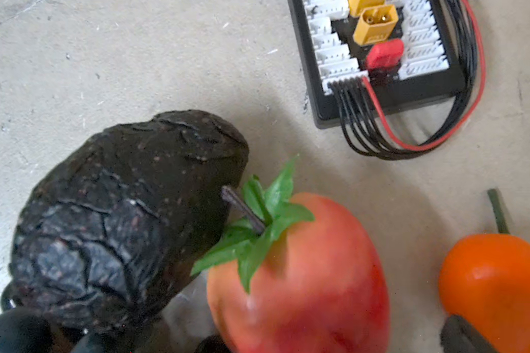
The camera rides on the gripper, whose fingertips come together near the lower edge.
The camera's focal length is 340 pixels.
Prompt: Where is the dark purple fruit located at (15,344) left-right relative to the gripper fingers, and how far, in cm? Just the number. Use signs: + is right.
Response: -9.5

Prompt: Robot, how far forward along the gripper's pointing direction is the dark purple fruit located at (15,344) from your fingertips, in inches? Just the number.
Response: 0.4

